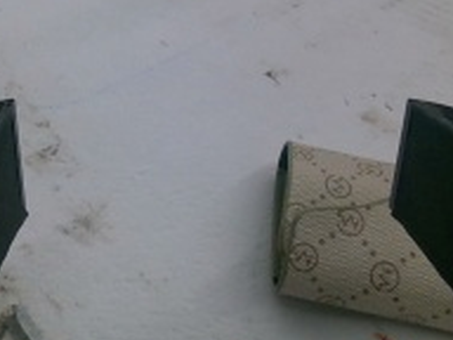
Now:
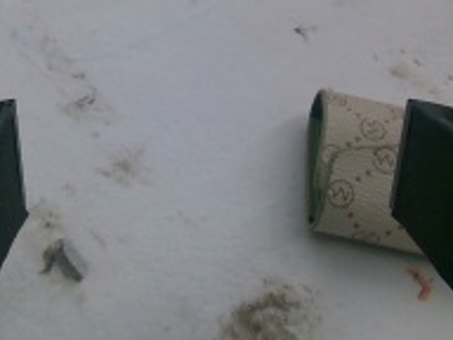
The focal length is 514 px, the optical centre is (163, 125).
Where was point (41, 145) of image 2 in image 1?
out of view
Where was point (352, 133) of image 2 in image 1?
[317, 190]
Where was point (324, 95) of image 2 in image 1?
[290, 149]
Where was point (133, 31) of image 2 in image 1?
[101, 76]
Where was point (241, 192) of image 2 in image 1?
[206, 250]
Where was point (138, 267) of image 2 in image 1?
[94, 336]
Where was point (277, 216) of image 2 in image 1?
[241, 275]
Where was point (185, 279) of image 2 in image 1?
out of view
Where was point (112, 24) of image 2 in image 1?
[80, 68]
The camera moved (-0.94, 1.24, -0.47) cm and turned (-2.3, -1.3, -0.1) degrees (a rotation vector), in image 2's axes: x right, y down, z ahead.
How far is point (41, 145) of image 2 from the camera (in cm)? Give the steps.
Same point in image 1: out of view, so can't triangulate
Estimated depth ≈ 19.7 cm
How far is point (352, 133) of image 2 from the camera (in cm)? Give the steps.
Same point in image 1: (317, 190)
Lens distortion: small
Corrected for the turn = (317, 190) rotated by (2.3, 1.3, 0.1) degrees = (329, 170)
Disparity in y = 170 - 133 = 37 px
Pixels from centre = 170 - 125 = 45 px
Depth = (focal length · move down - pixels from centre · move ahead) / disparity = (514 · 1.24 - 45 · (-0.47)) / 37 = (637.36 - (-21.15)) / 37 = 658.51 / 37 = 17.8 cm
